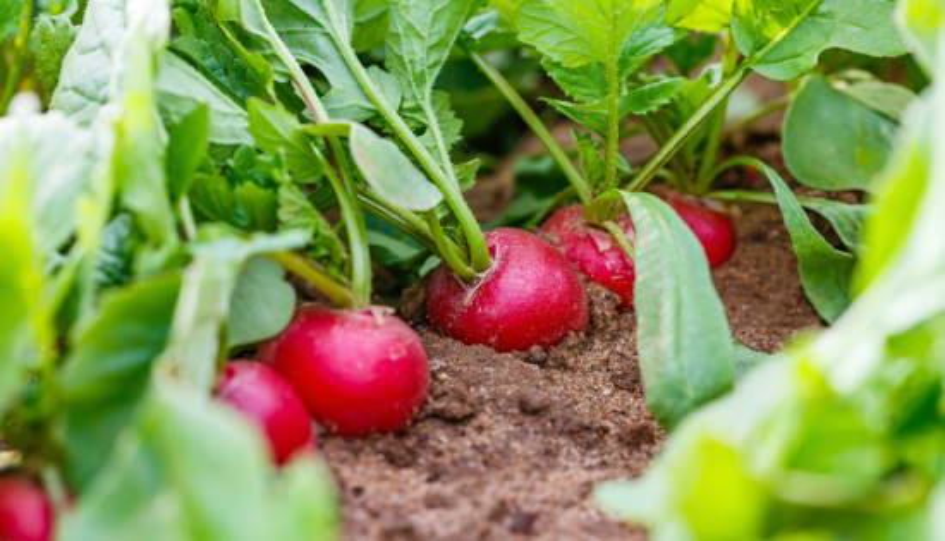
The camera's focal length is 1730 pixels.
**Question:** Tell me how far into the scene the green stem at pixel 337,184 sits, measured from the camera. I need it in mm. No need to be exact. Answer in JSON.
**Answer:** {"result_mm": 380}

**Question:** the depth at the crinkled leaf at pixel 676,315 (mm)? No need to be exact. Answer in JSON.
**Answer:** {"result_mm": 350}

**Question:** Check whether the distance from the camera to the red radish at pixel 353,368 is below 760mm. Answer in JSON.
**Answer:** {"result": true}

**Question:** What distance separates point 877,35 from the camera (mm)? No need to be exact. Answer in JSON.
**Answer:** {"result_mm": 415}

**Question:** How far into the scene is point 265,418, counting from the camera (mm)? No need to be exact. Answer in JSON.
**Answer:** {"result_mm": 332}

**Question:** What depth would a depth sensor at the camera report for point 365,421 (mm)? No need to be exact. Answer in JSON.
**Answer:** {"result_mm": 358}

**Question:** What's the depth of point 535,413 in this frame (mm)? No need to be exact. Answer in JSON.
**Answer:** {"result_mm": 376}

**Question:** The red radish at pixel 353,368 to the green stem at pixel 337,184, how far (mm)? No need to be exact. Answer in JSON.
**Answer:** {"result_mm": 46}

